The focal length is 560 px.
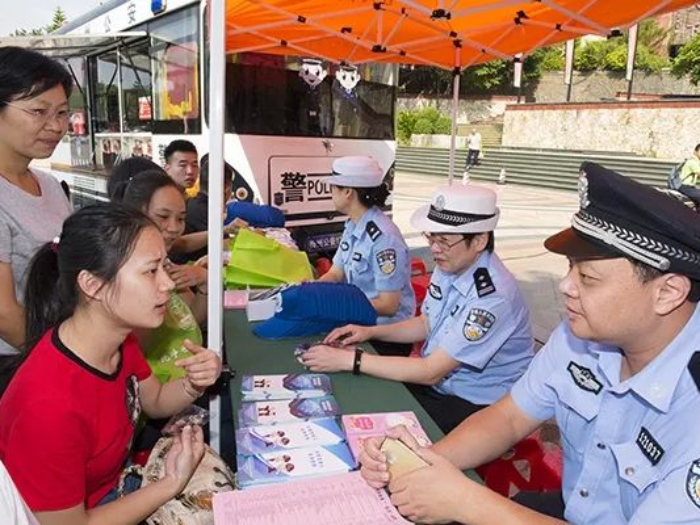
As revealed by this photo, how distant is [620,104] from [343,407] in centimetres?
2138

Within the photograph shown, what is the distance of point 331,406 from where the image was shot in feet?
5.16

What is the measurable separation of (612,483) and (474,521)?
359mm

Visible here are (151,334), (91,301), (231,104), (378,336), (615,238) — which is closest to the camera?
(615,238)

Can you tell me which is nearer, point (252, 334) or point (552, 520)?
point (552, 520)

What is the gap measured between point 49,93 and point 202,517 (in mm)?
1297

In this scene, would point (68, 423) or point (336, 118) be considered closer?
point (68, 423)

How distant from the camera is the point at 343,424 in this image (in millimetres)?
1473

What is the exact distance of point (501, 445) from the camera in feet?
4.87

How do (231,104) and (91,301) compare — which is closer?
(91,301)

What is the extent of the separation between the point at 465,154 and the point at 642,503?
21973 mm

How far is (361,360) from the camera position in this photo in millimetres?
1831

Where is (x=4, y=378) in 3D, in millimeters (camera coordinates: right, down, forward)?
(-989, 333, 1625)

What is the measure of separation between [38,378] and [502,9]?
152 inches

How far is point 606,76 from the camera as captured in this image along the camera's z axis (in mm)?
35298

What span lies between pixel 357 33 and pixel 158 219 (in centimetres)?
301

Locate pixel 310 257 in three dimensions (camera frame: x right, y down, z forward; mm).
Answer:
(-355, -42, 5060)

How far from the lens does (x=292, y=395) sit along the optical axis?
164 cm

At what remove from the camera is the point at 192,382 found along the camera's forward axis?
1539 mm

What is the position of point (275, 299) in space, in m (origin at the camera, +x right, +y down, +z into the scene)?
(-0.31, 0.16, 2.34)

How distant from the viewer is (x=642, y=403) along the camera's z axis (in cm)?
119

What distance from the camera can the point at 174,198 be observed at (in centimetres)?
227

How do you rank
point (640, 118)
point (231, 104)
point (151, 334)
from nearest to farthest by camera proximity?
point (151, 334) < point (231, 104) < point (640, 118)
